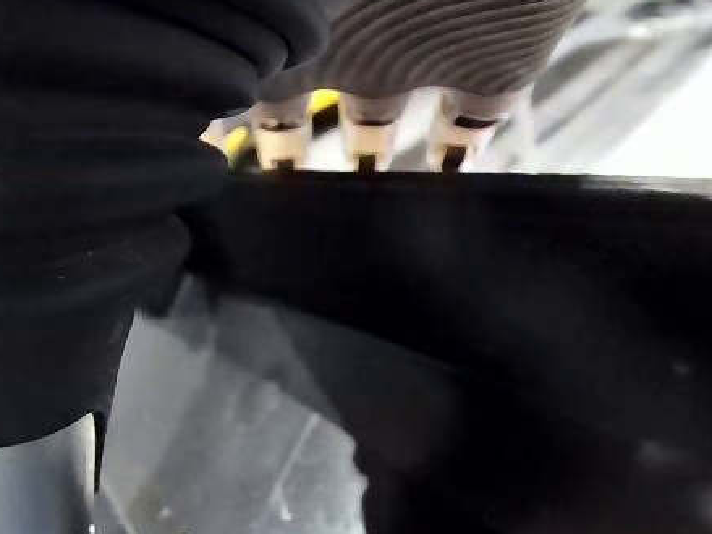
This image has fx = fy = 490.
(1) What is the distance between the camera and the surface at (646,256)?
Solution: 3.8 inches
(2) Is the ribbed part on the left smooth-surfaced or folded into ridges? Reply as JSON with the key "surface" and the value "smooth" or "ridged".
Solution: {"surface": "ridged"}
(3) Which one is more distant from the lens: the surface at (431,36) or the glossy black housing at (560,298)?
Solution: the glossy black housing at (560,298)
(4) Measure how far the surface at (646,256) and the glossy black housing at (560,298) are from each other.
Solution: 0.7 inches
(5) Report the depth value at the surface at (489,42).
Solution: 3.8 inches
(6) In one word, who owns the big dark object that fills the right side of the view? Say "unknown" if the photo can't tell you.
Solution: Unknown
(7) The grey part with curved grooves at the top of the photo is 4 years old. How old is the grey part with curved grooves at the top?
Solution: The grey grooved part is 4 years old.
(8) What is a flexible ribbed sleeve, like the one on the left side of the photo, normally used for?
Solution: It is normally used to let a joint or connection flex, often while keeping dirt out.
